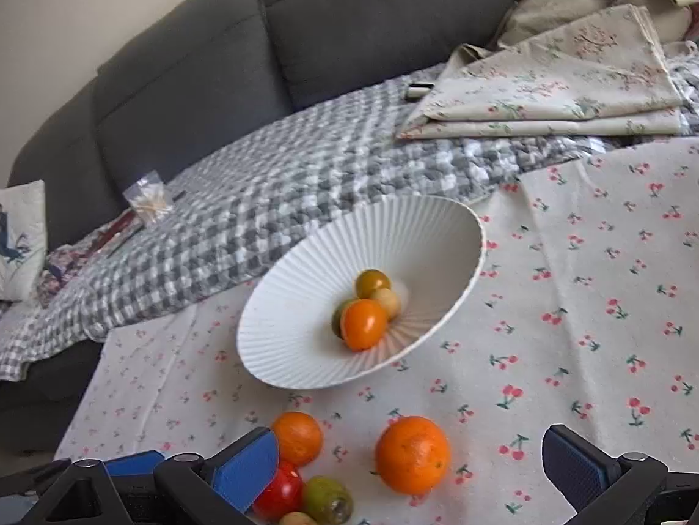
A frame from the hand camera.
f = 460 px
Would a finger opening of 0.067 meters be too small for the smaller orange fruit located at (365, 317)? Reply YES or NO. NO.
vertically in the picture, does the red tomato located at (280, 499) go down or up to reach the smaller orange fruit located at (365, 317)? Up.
